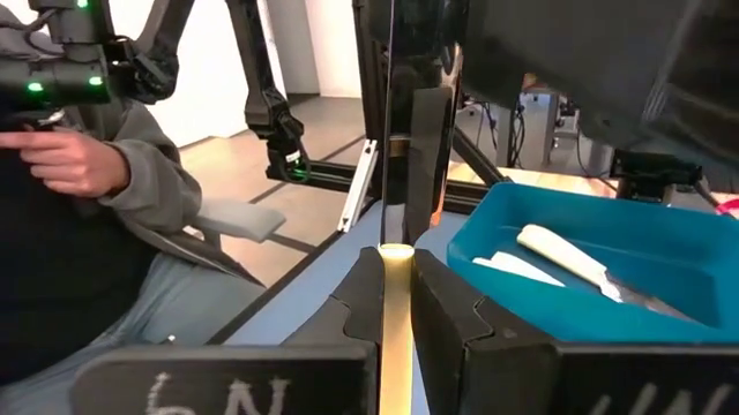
Prompt: How far away does the point at (x=670, y=196) sit from the point where this was shot?
A) 22 cm B) 45 cm C) 96 cm
Response: B

Prompt: I'd like to know the distance between the point at (x=232, y=371) and the point at (x=210, y=170).
A) 164 cm B) 306 cm
Response: B

Prompt: how far away is the point at (x=232, y=371) from the camera in this shot
A) 3 cm B) 6 cm
Response: A

